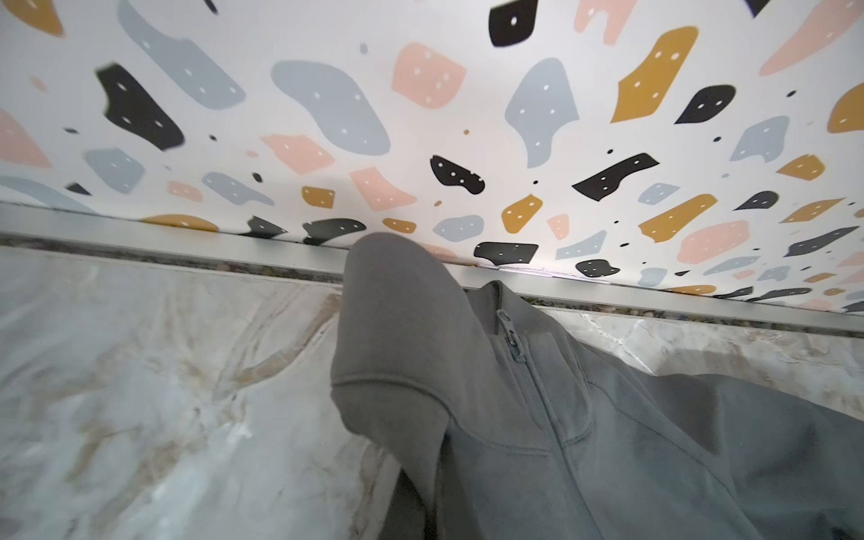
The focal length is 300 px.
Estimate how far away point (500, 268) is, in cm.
28.4
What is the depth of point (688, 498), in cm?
19.6
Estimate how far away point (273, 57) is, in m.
0.134
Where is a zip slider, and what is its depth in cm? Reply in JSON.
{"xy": [511, 338], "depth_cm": 21.3}
